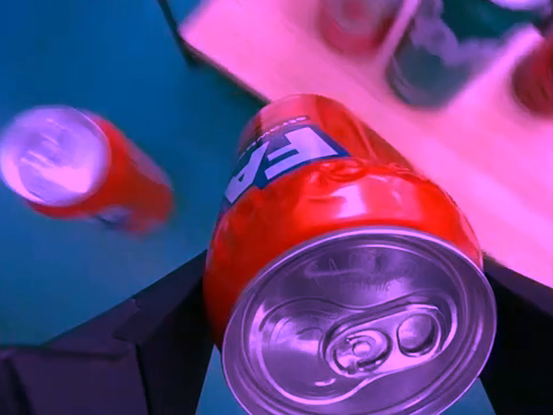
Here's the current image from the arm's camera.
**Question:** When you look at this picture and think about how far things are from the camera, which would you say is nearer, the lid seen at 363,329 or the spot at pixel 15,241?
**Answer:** The lid seen at 363,329

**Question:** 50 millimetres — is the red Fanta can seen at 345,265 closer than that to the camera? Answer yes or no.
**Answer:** No

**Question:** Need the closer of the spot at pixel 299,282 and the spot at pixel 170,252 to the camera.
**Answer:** The spot at pixel 299,282

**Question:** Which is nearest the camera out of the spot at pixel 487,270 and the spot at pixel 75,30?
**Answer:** The spot at pixel 487,270

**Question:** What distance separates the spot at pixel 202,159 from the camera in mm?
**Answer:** 339 millimetres

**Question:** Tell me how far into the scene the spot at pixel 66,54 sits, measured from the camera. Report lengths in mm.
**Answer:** 356 millimetres

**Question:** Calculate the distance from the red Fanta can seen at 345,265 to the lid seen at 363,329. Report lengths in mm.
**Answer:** 15 millimetres

